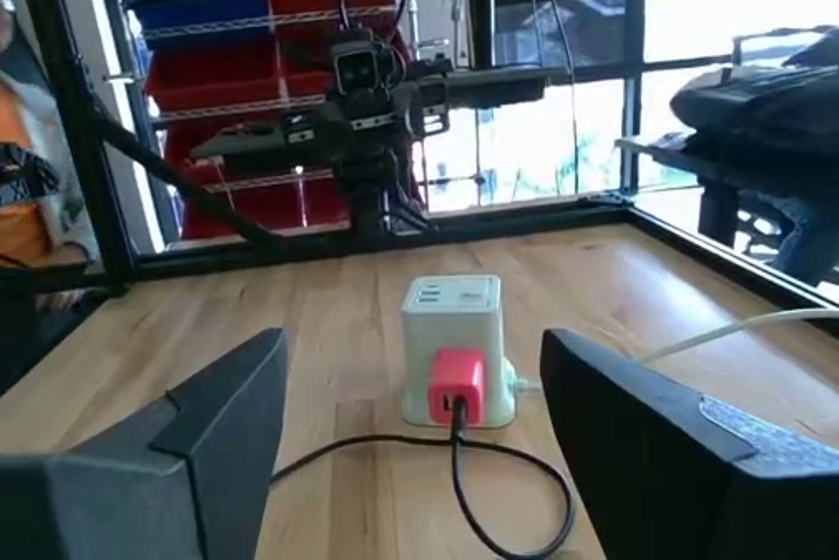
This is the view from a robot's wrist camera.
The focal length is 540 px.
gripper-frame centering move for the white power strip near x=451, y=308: right 0.039 m and down 0.100 m
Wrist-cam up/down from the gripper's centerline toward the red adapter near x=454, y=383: down
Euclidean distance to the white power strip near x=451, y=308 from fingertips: 0.256 m
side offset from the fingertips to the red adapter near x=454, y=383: right 0.036 m
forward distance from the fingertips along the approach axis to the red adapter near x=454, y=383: 0.186 m
